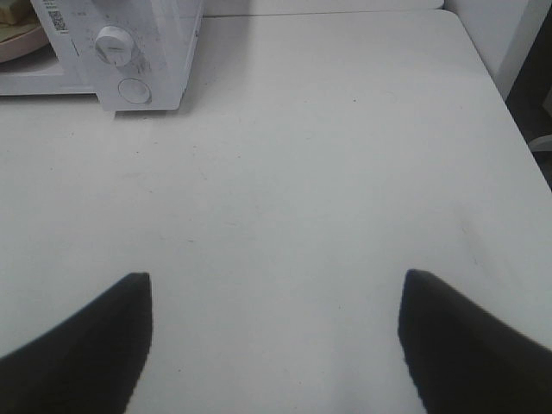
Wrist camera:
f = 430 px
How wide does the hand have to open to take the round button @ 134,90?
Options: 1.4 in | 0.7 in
1.4 in

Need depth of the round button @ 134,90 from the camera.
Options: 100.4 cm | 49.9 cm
49.9 cm

